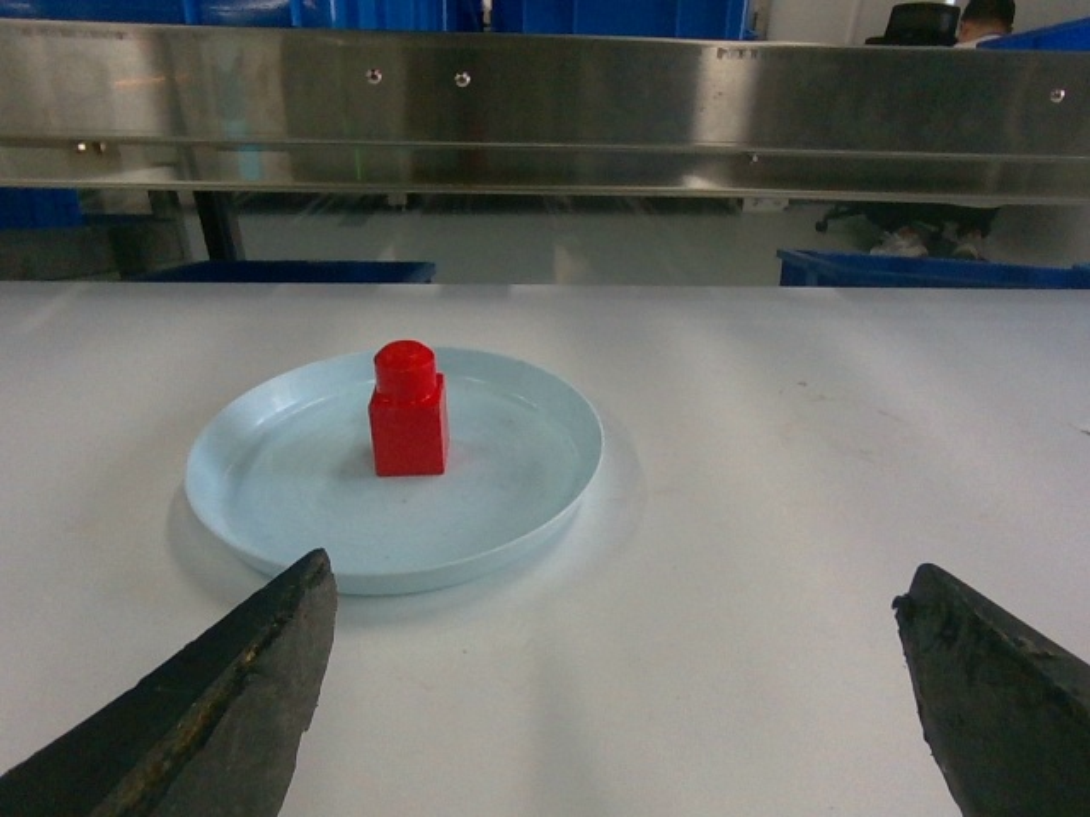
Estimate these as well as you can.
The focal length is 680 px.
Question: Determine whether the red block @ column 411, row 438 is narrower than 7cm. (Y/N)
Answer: Y

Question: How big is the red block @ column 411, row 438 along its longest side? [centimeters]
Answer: 6.2

